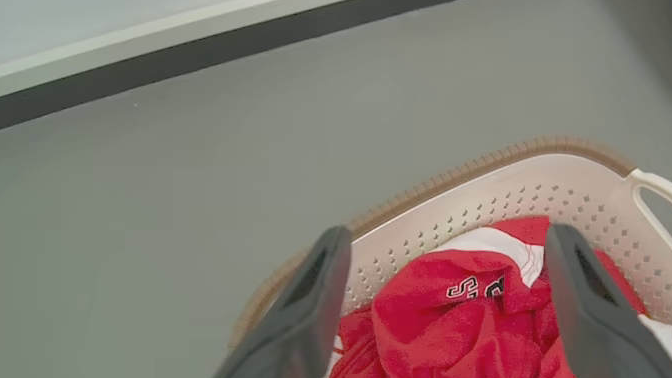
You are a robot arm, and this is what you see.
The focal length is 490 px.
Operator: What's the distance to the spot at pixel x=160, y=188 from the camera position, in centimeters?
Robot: 50.7 centimeters
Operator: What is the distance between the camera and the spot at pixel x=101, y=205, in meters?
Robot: 0.505 meters
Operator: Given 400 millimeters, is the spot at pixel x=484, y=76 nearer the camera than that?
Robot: No
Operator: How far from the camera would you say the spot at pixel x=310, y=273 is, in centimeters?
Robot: 10.3 centimeters
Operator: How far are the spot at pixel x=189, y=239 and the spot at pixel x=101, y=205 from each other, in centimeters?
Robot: 9.3 centimeters
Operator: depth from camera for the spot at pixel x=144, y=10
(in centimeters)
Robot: 50.3 centimeters
